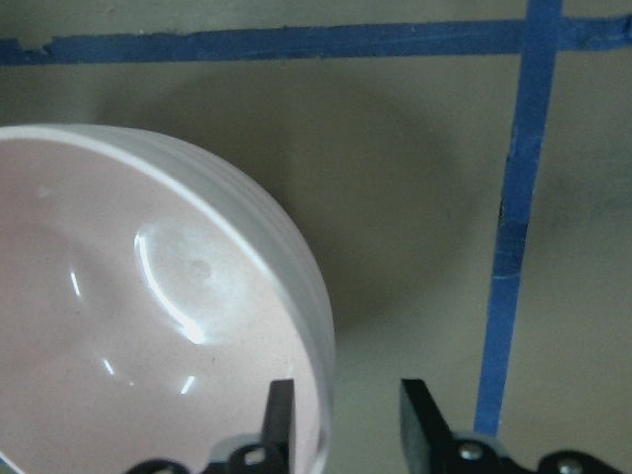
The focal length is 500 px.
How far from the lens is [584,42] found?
14.9 cm

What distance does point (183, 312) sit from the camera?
0.721 feet

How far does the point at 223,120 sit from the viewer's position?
185mm

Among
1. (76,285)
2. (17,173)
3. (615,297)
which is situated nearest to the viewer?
(17,173)

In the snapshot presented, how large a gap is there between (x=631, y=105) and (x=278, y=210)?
0.116 meters

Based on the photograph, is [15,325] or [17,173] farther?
[15,325]

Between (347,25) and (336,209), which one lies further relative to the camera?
(336,209)

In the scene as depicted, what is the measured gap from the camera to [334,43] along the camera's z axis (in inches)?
6.48

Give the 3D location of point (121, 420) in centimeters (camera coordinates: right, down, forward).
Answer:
(-7.9, 7.5, 20.5)

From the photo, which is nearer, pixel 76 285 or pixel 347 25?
pixel 347 25

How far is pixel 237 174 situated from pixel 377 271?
0.067m

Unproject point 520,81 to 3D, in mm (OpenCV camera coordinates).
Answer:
(64, -49, 157)

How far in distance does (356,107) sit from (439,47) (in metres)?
0.033

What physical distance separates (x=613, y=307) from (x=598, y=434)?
0.060 m

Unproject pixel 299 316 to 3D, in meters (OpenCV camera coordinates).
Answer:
(-0.004, 0.021, 0.136)

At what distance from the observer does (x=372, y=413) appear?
0.227m

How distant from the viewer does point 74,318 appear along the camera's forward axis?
20.9cm

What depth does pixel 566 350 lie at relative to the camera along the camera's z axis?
0.631 ft

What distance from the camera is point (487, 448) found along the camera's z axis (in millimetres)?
114

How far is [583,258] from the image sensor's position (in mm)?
176

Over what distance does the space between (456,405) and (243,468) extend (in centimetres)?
13.1

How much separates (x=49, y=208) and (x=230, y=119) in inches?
2.90

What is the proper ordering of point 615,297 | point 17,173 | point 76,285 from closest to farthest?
point 17,173 < point 615,297 < point 76,285
